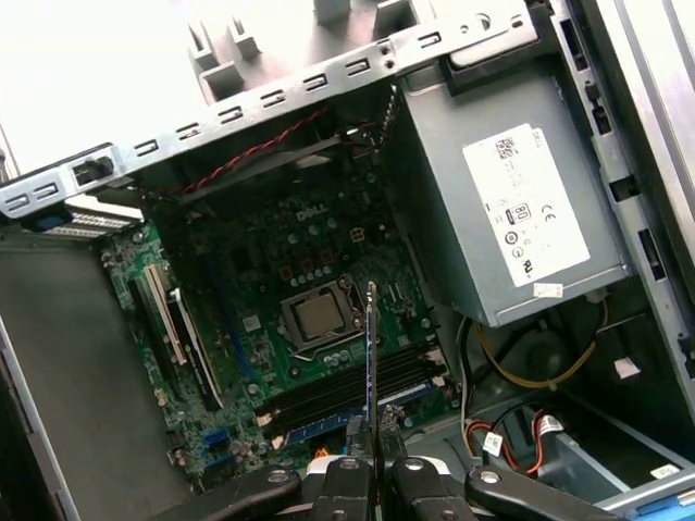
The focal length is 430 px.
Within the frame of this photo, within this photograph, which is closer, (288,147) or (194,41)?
(288,147)

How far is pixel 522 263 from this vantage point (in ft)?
0.74

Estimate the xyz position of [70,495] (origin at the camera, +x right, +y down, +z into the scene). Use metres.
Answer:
(-0.142, 0.120, 0.216)

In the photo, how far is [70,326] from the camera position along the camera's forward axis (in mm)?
302

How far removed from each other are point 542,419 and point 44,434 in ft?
1.04

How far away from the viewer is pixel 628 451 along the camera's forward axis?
261 millimetres

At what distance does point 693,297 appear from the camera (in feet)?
0.68

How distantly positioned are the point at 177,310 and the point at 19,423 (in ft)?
0.35

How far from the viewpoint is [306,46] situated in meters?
0.37

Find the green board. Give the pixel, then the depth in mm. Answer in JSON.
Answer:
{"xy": [271, 251], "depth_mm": 366}

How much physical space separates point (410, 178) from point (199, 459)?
28.8 cm

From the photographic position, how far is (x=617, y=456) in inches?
10.30

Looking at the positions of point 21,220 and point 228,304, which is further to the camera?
point 228,304

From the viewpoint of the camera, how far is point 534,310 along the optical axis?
8.84 inches

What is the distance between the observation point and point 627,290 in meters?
0.25

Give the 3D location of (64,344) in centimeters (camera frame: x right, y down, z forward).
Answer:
(-19.3, 5.7, 29.0)

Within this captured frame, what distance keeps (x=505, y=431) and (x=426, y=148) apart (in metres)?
0.27

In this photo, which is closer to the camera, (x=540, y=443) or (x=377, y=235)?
(x=540, y=443)
